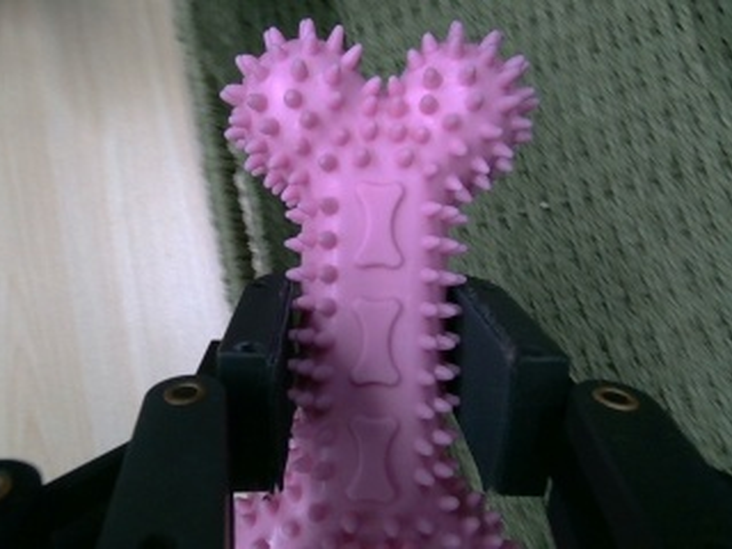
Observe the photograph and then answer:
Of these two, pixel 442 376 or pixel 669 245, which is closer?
pixel 442 376

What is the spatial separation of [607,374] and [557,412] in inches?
7.50

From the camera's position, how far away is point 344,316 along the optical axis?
3.08 inches

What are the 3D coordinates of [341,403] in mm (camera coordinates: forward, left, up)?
(78, 4, -20)

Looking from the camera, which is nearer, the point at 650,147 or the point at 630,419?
the point at 630,419

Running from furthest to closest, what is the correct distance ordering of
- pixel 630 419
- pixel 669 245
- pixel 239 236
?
pixel 669 245 > pixel 239 236 > pixel 630 419

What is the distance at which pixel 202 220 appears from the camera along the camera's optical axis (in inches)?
10.84

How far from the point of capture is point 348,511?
7.6 cm

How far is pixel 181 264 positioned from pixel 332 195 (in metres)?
0.217

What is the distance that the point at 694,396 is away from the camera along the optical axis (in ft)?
0.774

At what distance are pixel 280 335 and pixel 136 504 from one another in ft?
0.105

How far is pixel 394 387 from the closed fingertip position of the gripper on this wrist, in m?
0.038

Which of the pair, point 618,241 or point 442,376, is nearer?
point 442,376

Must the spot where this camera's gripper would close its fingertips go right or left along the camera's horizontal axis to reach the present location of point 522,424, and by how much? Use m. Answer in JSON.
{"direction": "right", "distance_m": 0.024}

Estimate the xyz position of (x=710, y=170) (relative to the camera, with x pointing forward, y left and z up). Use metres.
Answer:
(0.253, -0.164, 0.050)

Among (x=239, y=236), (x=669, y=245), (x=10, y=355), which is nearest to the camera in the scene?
(x=239, y=236)

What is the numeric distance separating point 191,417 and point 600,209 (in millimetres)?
241

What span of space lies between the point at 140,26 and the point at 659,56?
297mm

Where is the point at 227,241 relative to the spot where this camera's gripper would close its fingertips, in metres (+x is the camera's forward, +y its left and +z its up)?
(0.031, 0.039, 0.016)

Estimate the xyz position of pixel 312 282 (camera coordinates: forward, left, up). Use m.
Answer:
(0.081, 0.009, -0.001)

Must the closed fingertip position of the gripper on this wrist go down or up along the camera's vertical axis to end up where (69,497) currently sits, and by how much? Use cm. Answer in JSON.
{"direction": "down", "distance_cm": 2.0}

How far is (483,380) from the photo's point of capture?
0.077 metres

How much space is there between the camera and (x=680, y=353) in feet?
0.786

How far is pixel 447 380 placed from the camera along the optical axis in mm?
87

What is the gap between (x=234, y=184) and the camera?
15.3 cm

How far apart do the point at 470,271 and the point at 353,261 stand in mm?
182

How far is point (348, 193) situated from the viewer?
0.078 metres
